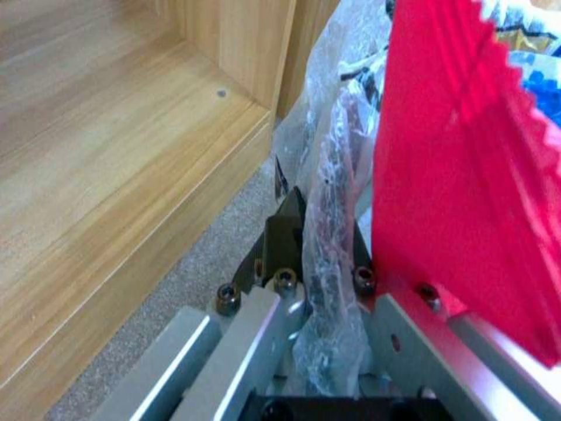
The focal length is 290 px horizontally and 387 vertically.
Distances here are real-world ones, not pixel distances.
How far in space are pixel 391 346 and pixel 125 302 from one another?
1.040 ft

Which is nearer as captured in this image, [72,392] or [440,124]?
[440,124]

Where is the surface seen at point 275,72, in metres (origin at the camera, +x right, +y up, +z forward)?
(-0.007, 0.146, 0.394)

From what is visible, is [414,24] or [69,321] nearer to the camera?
[414,24]

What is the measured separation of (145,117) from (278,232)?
32.4 cm

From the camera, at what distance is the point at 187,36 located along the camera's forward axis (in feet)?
1.500

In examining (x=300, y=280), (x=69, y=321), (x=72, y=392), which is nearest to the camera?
(x=300, y=280)

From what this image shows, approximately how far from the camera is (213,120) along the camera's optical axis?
0.395 meters

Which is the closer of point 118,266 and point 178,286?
point 118,266

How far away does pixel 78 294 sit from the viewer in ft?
0.854

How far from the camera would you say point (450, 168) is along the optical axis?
0.265ft

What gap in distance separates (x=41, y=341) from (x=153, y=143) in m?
0.193

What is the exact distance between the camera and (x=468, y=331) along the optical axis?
0.267ft

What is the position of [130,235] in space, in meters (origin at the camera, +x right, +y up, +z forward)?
(-0.158, -0.018, 0.296)

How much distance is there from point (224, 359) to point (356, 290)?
0.052m

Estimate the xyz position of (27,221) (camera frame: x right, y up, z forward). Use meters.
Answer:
(-0.252, -0.007, 0.279)

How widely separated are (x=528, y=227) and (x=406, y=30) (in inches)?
1.98

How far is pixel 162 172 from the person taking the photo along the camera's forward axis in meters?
0.339

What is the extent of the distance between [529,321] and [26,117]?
0.464 metres

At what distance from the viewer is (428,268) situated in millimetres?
94

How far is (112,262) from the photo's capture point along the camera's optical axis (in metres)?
0.280

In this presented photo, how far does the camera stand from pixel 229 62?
0.431 m

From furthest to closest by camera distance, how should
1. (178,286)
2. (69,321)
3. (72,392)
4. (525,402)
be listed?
(178,286) > (72,392) > (69,321) > (525,402)
